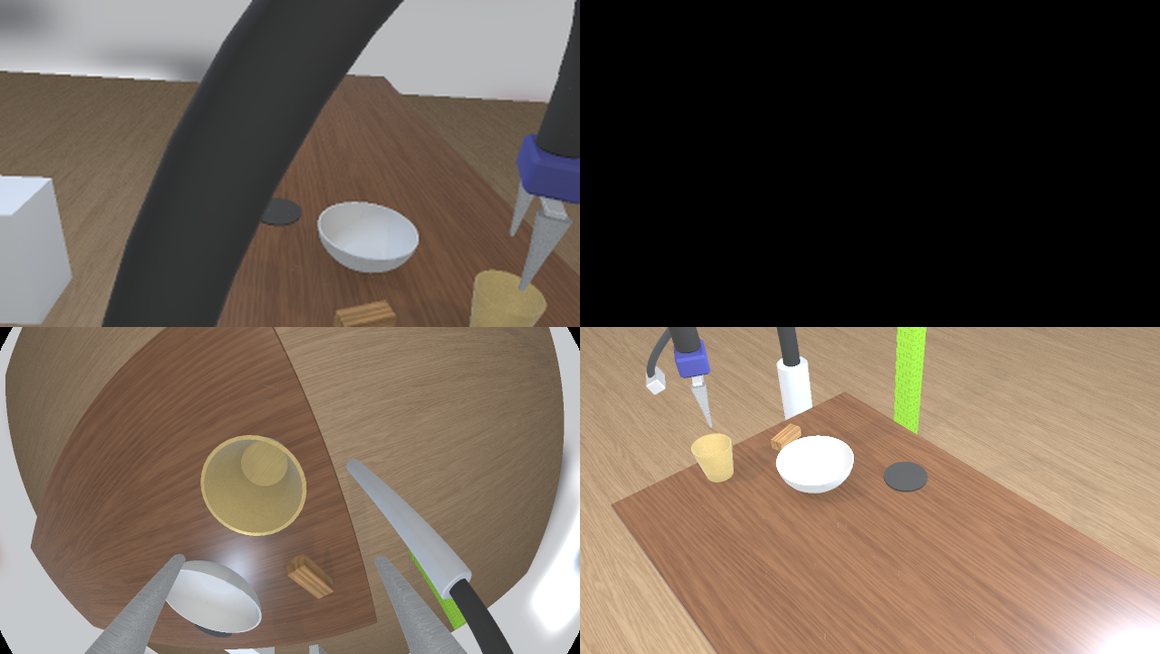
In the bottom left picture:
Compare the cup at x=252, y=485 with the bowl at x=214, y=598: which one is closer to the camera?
the cup

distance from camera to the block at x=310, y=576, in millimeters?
251 millimeters

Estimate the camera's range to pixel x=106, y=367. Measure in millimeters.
842 millimeters

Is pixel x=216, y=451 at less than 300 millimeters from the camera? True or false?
true

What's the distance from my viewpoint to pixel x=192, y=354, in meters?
0.170 meters

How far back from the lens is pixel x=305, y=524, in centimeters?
25.1 centimeters

